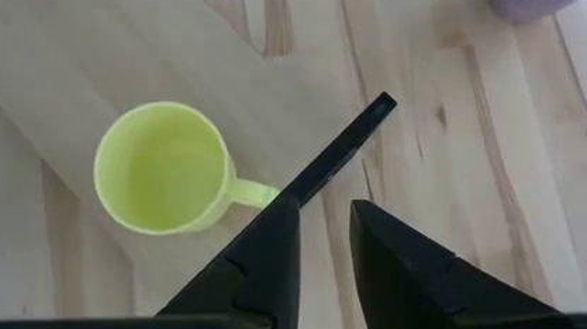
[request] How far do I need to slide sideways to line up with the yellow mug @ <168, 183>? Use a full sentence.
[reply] The lateral move that lines the hand up with the yellow mug @ <168, 183> is 0.112m to the left.
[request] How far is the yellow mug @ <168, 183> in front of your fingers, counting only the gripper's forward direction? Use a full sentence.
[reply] The remaining forward travel before the fingers are even with the yellow mug @ <168, 183> is 0.238m.
